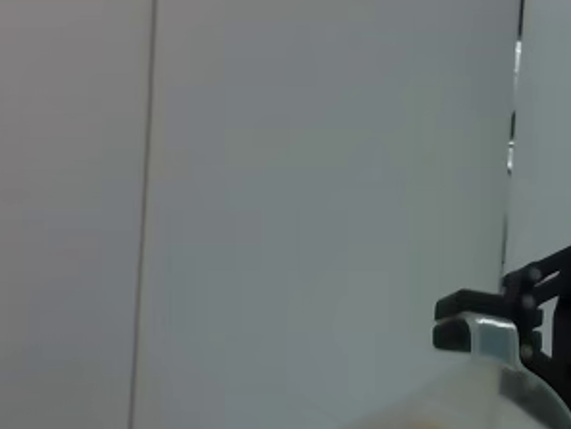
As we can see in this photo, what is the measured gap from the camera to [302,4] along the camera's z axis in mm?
751

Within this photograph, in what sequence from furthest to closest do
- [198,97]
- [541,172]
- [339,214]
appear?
1. [541,172]
2. [339,214]
3. [198,97]

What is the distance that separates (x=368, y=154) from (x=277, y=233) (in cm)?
10.6

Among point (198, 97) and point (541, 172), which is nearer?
point (198, 97)

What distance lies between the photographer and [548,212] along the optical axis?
938 mm

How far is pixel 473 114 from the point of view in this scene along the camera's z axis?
2.997 feet

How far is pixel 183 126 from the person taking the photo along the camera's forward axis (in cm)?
67.4

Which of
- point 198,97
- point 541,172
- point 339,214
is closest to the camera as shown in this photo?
point 198,97

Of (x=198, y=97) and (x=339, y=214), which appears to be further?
(x=339, y=214)

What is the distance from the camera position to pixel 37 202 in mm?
597

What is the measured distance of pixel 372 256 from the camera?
81.8 centimetres

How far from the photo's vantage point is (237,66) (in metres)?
0.707

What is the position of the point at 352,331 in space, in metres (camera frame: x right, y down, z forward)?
(0.046, 0.081, 0.805)

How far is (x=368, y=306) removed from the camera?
816 mm

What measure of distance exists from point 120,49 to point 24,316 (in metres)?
0.152

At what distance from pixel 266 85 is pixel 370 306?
18.4cm

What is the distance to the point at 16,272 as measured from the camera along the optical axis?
0.588 metres

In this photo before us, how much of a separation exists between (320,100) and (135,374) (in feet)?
0.743

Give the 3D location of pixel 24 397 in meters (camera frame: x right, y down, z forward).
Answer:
(-0.132, 0.093, 0.593)

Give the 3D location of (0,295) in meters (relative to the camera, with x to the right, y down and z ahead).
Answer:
(-0.139, 0.040, 0.581)

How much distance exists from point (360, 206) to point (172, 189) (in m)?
0.179

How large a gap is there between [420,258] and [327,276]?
0.111 meters
